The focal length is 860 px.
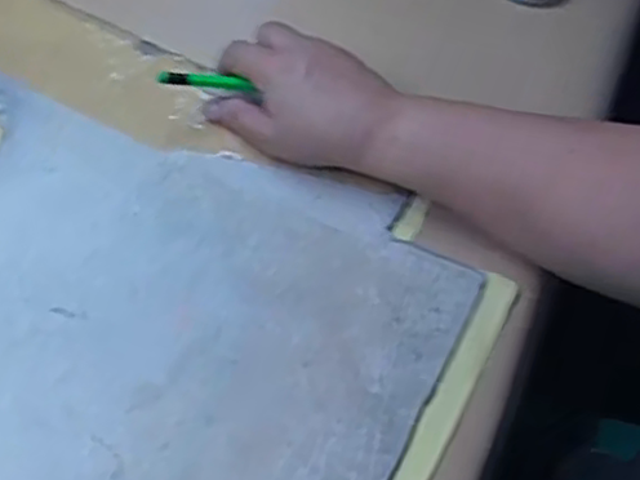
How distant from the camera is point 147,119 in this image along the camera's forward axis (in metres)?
0.485

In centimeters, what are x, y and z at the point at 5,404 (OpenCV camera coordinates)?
(-14.7, 7.7, 39.8)

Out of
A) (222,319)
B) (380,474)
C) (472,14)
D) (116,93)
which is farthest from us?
(472,14)

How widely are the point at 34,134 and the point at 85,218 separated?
0.226 ft

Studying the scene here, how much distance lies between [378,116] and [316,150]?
0.041 meters

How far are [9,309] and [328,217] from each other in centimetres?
17.2

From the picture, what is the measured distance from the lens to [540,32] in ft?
1.996

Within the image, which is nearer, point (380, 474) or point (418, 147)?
point (380, 474)

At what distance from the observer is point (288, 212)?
1.527 feet

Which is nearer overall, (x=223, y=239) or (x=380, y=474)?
(x=380, y=474)

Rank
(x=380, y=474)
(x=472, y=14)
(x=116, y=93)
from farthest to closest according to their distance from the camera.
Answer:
(x=472, y=14)
(x=116, y=93)
(x=380, y=474)

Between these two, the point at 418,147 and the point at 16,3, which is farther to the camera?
the point at 16,3

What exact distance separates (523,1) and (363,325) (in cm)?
28.0

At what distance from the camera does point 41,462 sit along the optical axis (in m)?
0.384

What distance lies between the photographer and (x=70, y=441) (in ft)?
1.277

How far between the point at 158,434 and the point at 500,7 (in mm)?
371

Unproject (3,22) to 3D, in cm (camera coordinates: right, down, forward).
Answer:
(-20.3, -13.9, 53.4)

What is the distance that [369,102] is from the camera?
45.9cm

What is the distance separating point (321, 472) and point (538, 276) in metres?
0.152

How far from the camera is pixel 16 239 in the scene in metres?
0.443

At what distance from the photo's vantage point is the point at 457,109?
1.460ft

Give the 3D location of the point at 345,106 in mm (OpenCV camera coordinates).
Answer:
(14, -72, 460)

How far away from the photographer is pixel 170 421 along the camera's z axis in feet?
1.306
